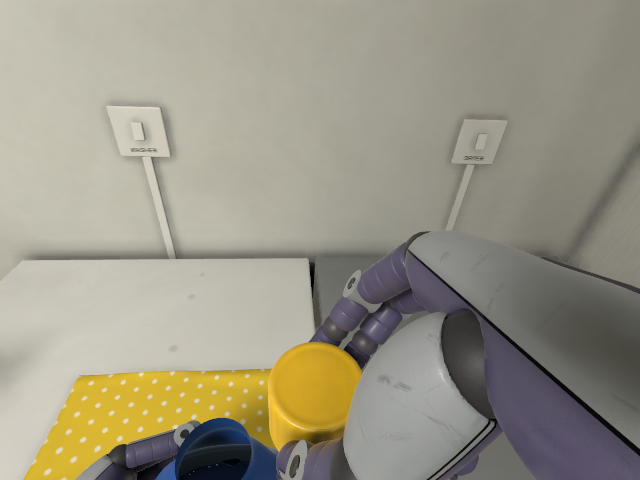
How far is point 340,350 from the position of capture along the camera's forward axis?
0.175m

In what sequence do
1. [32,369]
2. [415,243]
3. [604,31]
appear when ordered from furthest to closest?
[604,31] → [32,369] → [415,243]

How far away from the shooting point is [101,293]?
61.3cm

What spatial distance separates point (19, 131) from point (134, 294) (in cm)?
33.2

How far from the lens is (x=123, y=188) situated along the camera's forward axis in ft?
2.039

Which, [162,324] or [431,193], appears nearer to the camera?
[162,324]

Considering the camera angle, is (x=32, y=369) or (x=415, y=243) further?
(x=32, y=369)

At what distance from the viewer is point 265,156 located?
0.609m

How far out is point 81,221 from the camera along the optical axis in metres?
0.654

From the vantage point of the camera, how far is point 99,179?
607 millimetres

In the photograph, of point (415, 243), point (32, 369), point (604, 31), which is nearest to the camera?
point (415, 243)

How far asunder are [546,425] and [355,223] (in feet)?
2.183

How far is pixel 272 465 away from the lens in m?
0.221

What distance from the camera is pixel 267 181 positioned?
63.8 centimetres

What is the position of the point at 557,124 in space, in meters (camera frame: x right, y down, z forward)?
(0.453, -0.220, 0.620)

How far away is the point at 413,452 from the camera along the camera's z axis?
0.250 ft

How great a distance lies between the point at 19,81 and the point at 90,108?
99mm

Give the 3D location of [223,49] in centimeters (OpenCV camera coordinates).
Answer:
(-15.0, -29.6, 50.5)

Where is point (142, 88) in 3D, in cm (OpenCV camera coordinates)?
(-28.7, -24.5, 52.6)

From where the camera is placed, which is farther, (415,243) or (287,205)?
(287,205)

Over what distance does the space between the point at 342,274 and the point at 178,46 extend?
1.629 feet

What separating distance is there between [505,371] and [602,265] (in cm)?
90.5

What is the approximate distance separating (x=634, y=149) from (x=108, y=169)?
1.035 meters
